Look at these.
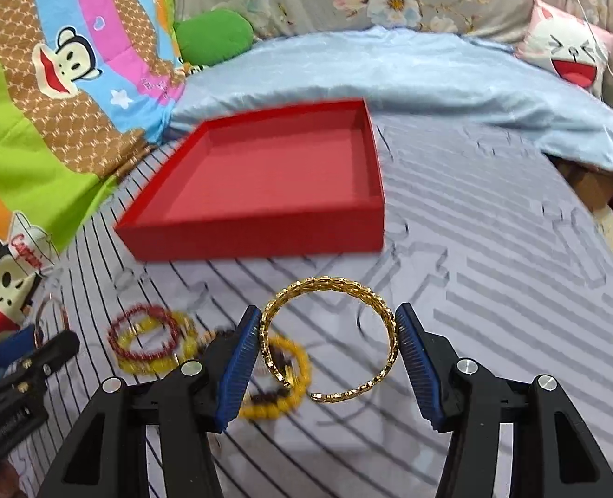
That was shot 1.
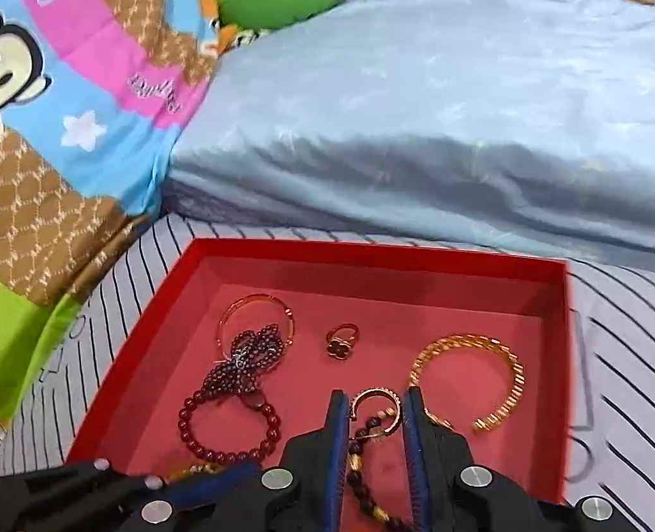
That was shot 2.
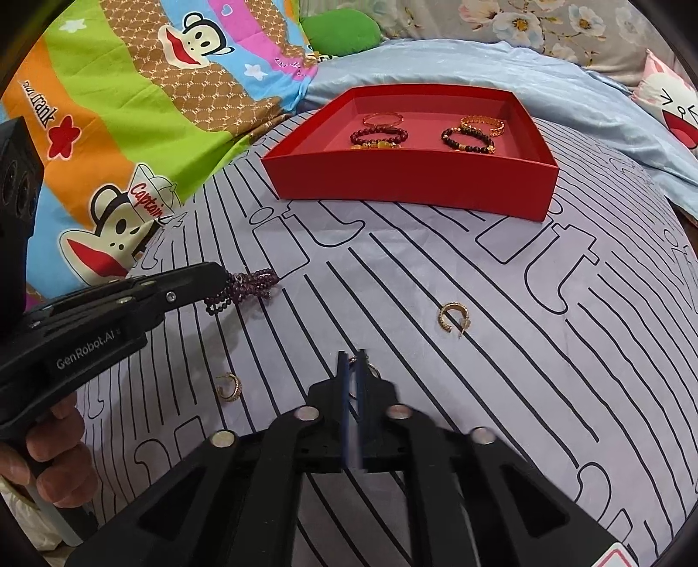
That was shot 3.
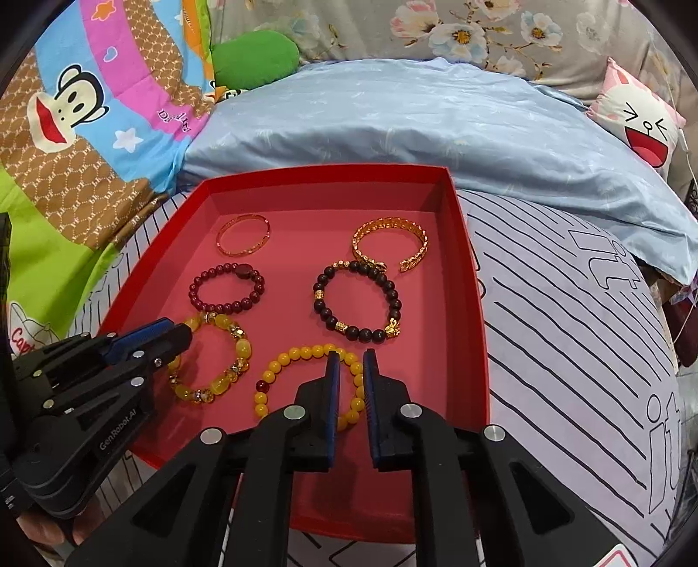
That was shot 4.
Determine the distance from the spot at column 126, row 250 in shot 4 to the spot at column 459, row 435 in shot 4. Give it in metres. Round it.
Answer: 0.40m.
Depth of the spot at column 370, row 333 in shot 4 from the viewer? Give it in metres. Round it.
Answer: 0.16m.
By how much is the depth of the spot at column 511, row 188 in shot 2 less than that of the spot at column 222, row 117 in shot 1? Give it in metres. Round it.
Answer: 0.08m.
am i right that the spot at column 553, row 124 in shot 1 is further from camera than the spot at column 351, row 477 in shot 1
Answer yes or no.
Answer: Yes.
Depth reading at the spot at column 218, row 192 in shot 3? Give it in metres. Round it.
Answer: 0.30m.
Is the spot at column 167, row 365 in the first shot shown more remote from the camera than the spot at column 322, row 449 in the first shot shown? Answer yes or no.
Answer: Yes.
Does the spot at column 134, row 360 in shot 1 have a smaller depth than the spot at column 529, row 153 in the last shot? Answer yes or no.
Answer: Yes.
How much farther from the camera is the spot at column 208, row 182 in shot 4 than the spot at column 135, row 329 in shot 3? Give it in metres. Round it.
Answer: 0.16m.
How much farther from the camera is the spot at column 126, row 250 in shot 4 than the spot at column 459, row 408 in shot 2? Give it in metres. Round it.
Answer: 0.09m.
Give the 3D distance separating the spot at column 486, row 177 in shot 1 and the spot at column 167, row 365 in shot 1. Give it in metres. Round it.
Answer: 0.35m.
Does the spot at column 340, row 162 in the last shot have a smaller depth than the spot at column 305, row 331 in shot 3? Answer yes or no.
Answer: No.
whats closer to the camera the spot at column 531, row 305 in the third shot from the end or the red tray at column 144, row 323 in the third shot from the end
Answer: The spot at column 531, row 305 in the third shot from the end.
